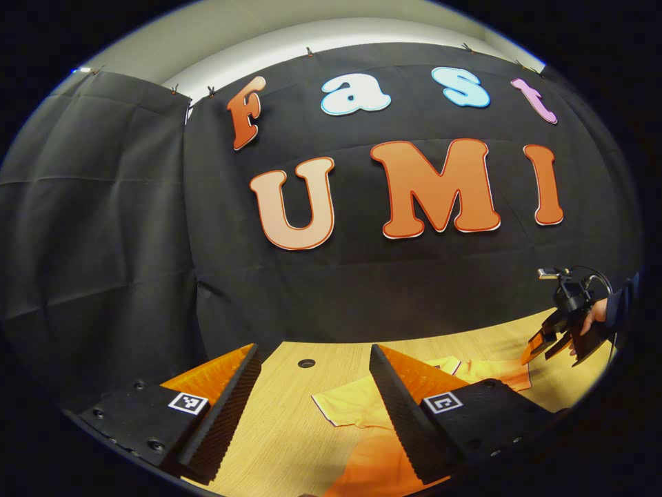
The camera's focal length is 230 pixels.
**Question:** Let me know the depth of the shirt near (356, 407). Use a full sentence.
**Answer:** The shirt near (356, 407) lies at roughly 0.377 m from the camera.

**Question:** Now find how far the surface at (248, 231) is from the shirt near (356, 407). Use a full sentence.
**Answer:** The actual distance between the shirt near (356, 407) and the surface at (248, 231) is close to 0.722 m.

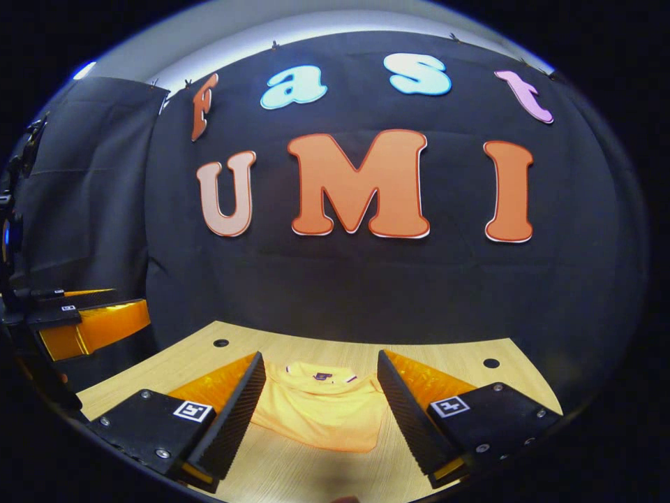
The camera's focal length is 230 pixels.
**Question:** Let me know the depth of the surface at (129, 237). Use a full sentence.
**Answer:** The surface at (129, 237) lies at roughly 0.559 m from the camera.

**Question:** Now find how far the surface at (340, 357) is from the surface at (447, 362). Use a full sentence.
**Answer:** The actual distance between the surface at (447, 362) and the surface at (340, 357) is close to 0.302 m.

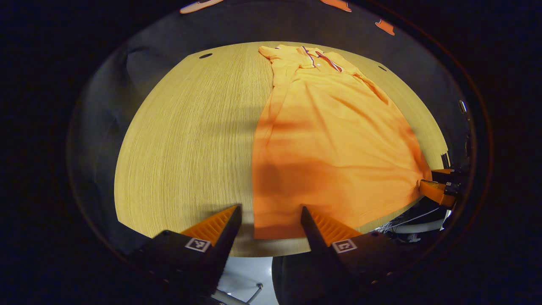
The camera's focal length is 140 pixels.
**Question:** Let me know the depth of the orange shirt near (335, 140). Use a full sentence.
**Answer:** The orange shirt near (335, 140) lies at roughly 0.175 m from the camera.

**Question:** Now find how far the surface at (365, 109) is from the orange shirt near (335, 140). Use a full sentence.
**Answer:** The actual distance between the orange shirt near (335, 140) and the surface at (365, 109) is close to 0.117 m.

